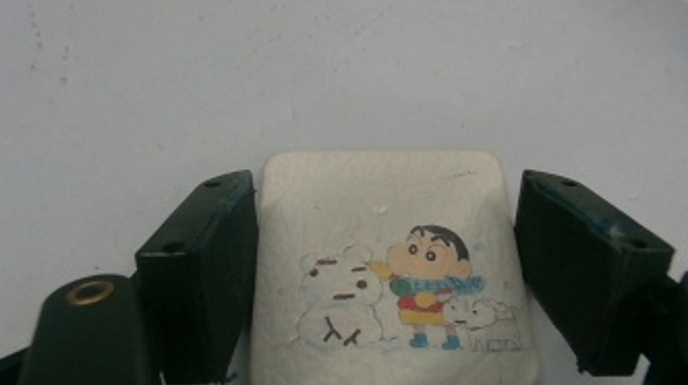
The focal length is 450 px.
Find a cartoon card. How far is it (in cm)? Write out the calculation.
Pixel: (390, 321)
Edge pixels: (258, 276), (521, 276)
Apparent span = 521 − 258 = 263 px
True span ≈ 5.3 cm
Distance = focal length × true span / apparent span = 450 × 5.3 / 263 = 9.1 cm
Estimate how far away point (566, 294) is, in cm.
8.1
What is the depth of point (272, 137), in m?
0.12
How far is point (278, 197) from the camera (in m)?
0.10
